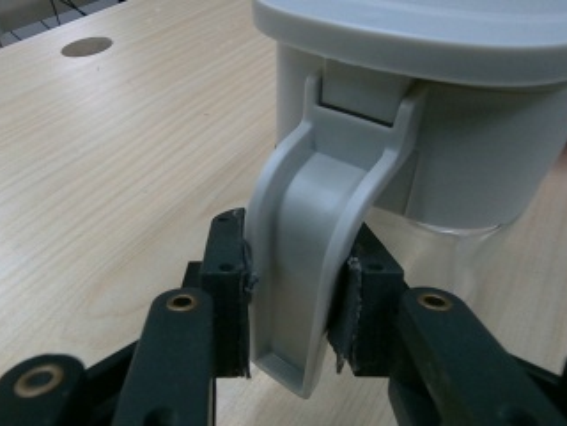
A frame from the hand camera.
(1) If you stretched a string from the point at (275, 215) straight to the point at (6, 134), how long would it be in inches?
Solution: roughly 10.2 inches
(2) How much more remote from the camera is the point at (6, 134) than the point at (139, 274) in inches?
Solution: roughly 3.3 inches
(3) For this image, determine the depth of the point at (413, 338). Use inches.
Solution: roughly 2.6 inches
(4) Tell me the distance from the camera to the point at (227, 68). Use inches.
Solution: roughly 12.4 inches
